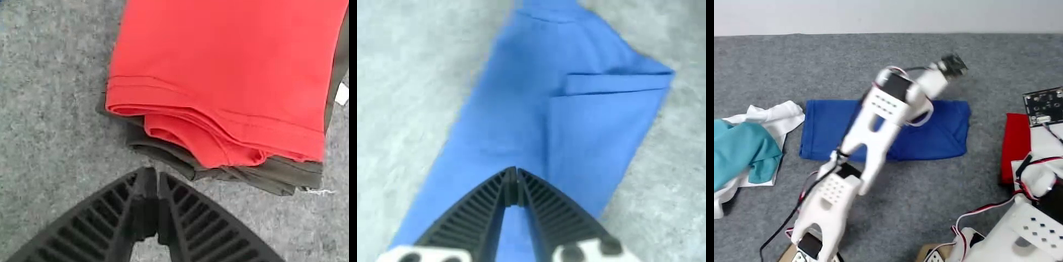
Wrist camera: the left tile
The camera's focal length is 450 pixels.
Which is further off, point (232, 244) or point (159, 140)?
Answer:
point (159, 140)
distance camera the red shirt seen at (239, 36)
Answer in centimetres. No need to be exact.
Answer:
28
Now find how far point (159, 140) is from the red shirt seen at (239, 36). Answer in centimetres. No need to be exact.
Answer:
8
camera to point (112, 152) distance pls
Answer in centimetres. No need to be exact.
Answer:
30
